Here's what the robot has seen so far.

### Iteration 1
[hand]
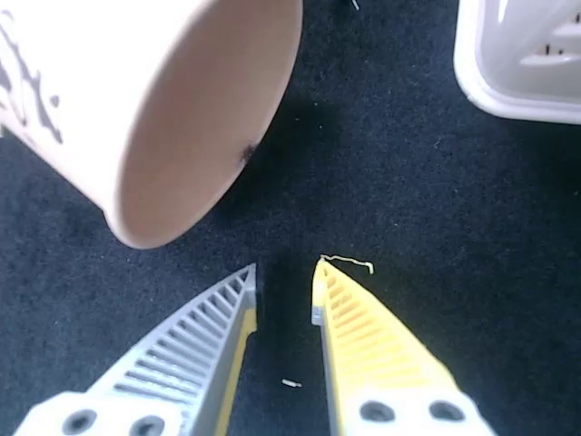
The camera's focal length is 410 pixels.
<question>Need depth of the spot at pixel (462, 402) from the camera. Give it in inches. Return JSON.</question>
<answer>{"value_in": 2.9}</answer>

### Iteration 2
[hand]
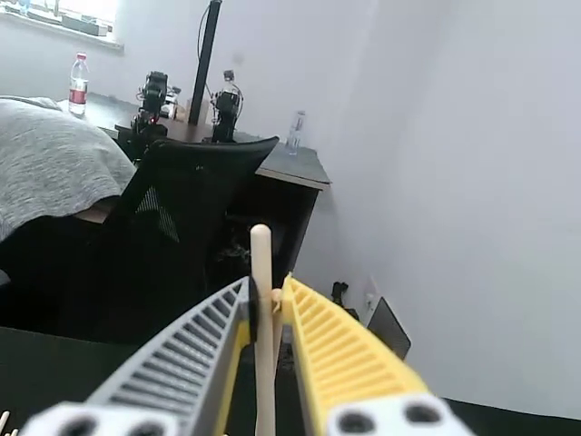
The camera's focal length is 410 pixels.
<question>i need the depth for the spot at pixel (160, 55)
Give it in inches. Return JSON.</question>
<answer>{"value_in": 80.3}</answer>
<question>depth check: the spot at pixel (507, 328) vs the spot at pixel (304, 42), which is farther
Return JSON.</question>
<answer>{"value": "spot at pixel (304, 42)"}</answer>
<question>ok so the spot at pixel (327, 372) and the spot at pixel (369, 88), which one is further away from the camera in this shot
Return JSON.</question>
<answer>{"value": "spot at pixel (369, 88)"}</answer>

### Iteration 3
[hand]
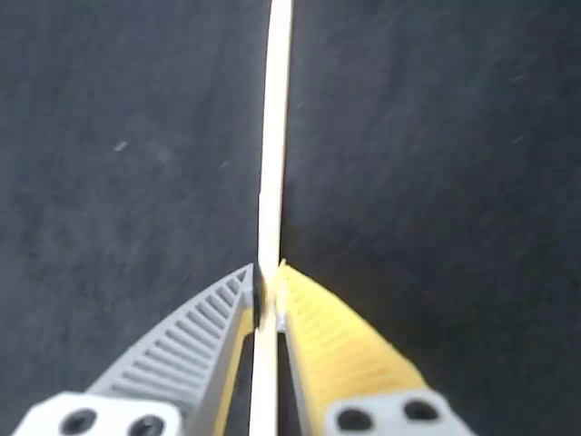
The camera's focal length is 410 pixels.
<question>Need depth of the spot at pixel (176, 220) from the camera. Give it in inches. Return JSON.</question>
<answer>{"value_in": 4.8}</answer>
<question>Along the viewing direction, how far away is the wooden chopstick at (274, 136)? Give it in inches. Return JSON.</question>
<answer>{"value_in": 4.7}</answer>
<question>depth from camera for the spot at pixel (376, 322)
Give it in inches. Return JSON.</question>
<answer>{"value_in": 5.0}</answer>
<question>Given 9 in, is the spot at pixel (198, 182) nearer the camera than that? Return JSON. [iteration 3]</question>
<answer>{"value": true}</answer>
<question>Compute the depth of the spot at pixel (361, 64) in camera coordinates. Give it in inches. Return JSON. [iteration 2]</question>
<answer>{"value_in": 80.6}</answer>
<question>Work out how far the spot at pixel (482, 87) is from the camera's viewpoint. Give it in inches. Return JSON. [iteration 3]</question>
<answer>{"value_in": 4.3}</answer>
